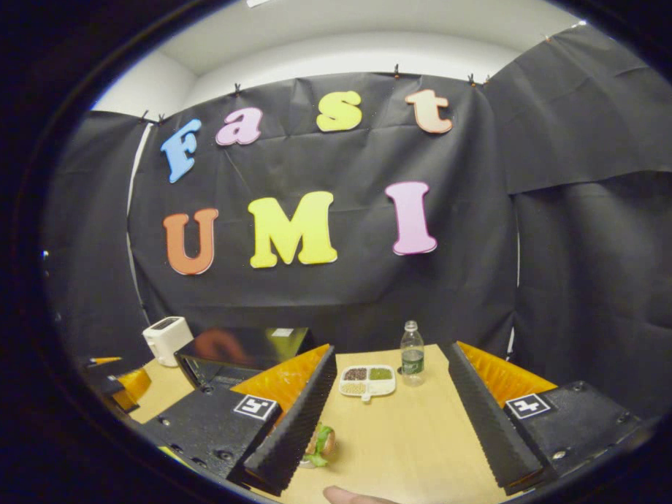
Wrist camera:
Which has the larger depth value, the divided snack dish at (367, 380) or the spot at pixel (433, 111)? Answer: The spot at pixel (433, 111).
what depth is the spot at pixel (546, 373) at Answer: Approx. 49 cm.
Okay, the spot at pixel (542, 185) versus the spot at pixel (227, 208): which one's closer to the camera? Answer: The spot at pixel (542, 185).
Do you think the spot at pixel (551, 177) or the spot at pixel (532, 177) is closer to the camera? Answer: The spot at pixel (551, 177).
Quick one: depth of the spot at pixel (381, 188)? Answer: Approx. 87 cm.
